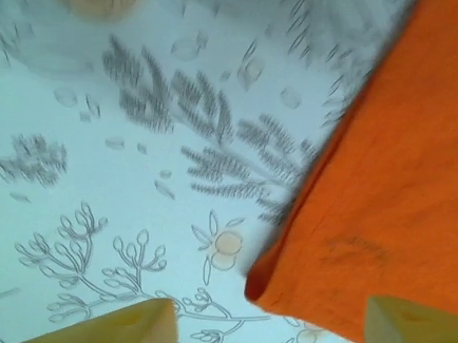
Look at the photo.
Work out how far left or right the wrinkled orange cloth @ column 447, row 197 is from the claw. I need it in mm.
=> 74 mm to the right
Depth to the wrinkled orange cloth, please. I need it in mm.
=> about 169 mm
